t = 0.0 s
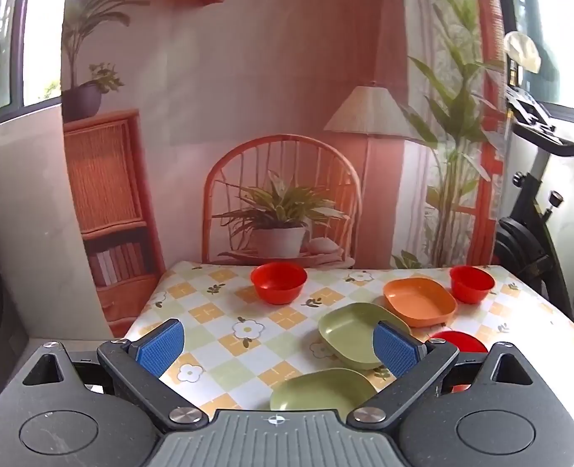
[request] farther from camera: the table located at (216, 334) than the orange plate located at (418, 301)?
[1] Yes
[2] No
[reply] 2
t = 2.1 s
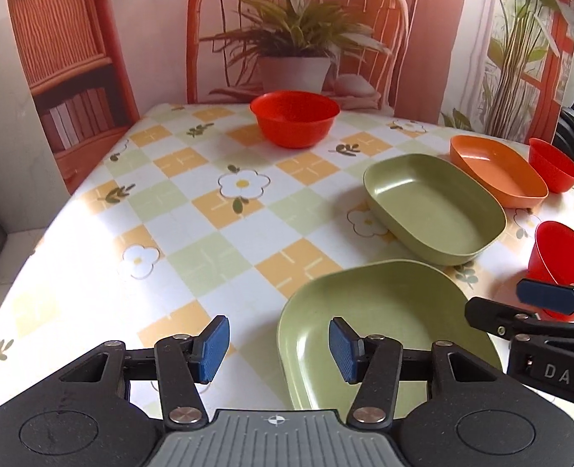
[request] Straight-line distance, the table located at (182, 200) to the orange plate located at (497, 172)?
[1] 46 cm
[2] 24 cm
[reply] 1
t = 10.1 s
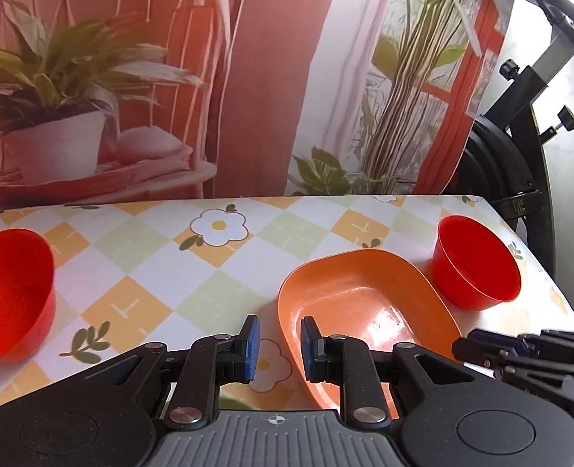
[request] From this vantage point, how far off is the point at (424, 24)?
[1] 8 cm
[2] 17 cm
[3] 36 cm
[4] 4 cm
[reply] 3
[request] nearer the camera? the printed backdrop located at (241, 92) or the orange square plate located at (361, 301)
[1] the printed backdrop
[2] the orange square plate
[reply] 2
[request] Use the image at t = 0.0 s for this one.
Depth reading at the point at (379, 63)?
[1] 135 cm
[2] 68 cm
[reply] 2
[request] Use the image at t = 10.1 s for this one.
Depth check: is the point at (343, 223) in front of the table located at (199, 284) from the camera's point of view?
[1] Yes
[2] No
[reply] 2
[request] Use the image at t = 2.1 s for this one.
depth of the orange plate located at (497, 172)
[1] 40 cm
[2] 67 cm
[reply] 1
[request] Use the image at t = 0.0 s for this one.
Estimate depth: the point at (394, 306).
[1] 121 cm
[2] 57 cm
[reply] 2
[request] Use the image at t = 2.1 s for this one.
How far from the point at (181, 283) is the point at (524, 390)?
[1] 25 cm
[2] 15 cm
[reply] 1
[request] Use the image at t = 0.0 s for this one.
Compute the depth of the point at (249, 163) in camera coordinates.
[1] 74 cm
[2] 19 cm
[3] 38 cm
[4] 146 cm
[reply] 1
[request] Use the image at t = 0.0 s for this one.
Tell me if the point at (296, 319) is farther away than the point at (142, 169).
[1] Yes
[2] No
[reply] 2
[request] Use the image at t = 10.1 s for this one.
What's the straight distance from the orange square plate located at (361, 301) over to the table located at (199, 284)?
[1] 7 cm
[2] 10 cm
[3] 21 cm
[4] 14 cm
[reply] 4
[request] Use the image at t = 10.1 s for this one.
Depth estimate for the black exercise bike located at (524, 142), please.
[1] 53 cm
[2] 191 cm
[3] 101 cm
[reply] 1
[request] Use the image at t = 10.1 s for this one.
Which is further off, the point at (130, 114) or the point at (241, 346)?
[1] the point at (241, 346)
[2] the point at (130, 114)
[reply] 2
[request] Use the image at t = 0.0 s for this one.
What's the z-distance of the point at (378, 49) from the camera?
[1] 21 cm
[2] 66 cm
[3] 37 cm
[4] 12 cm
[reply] 2
